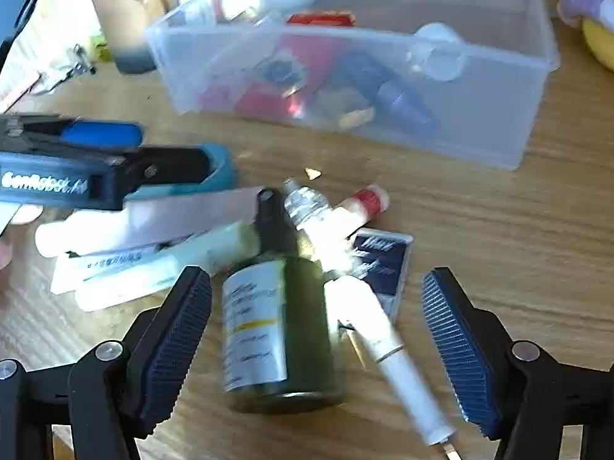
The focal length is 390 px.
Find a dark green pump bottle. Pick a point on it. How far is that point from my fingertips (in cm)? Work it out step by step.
Where the fingertips would meet: pixel (317, 285), depth ≈ 12.9 cm
Dark green pump bottle: pixel (282, 337), depth ≈ 11.4 cm
Forward = object depth − fingertip depth = 11.4 − 12.9 = -1.5 cm
Right of the fingertips ≈ -1.1 cm
Down from the fingertips ≈ 1.3 cm
Distance = √(forward² + right² + down²) = √((-1.5)² + (-1.1)² + 1.3²) = 2.3 cm
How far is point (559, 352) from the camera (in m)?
0.127
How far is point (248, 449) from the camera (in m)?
0.120
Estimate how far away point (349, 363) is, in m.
0.143
